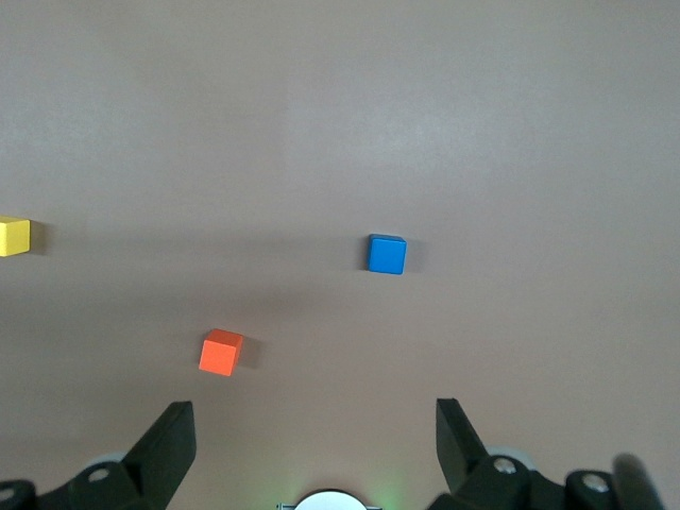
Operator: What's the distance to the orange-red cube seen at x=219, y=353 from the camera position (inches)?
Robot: approx. 24.5 in
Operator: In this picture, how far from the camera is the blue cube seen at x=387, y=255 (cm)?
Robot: approx. 59.3 cm
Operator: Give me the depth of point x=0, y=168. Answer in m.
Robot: approx. 0.613 m
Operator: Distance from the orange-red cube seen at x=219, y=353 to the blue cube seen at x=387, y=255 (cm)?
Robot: approx. 29.3 cm
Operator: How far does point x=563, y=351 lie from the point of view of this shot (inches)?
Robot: approx. 26.6 in
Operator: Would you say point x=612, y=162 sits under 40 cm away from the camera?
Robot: no
